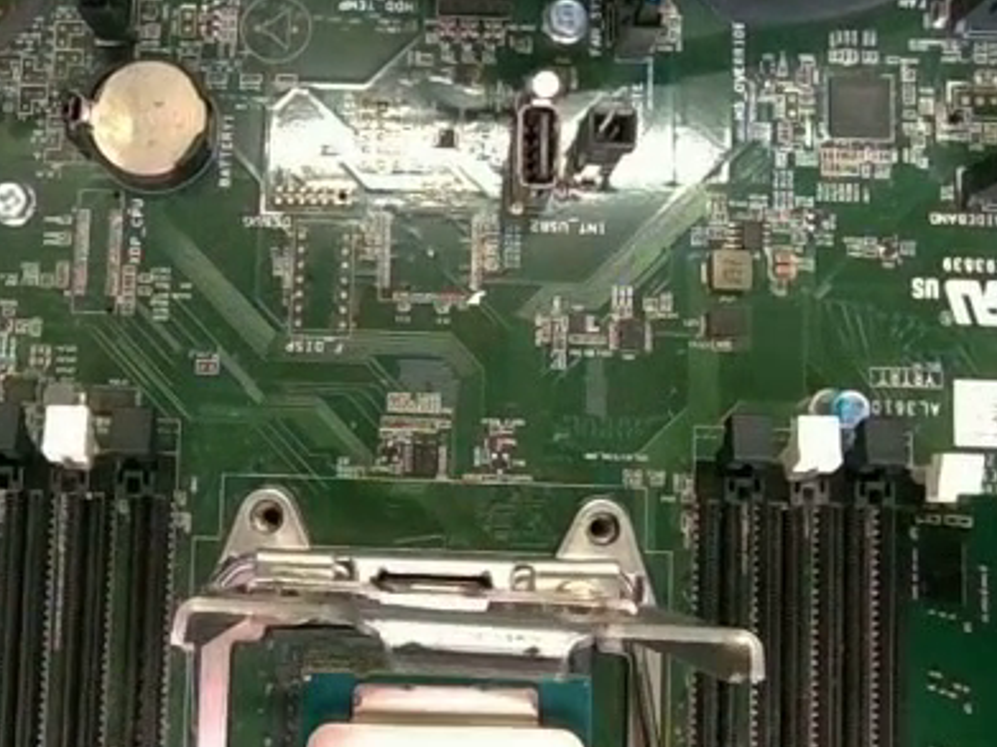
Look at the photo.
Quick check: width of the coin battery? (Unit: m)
0.022 m
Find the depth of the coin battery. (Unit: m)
0.170 m
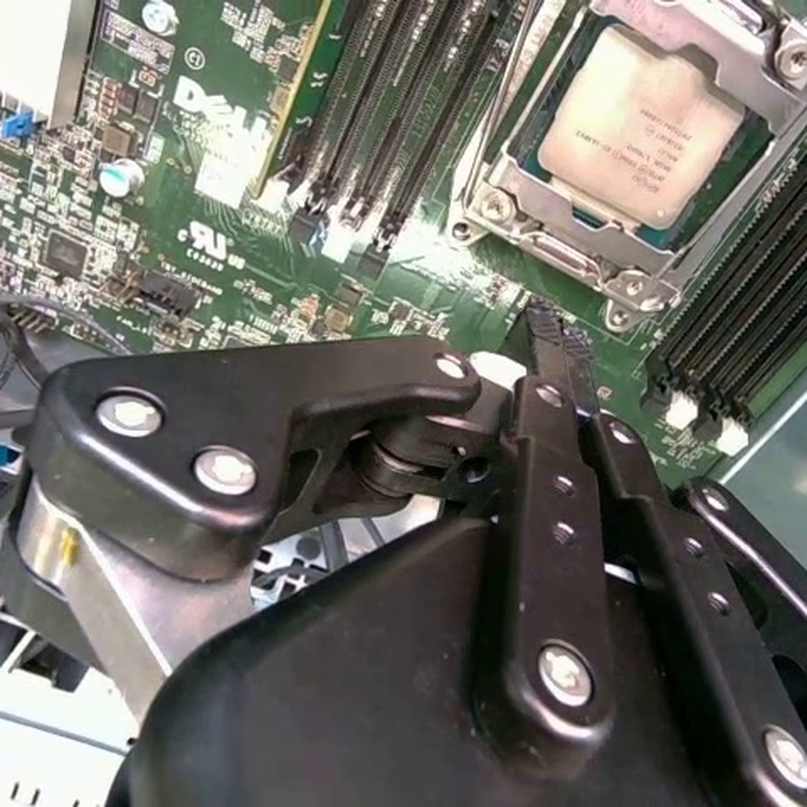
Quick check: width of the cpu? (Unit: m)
0.044 m
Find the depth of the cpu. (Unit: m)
0.172 m
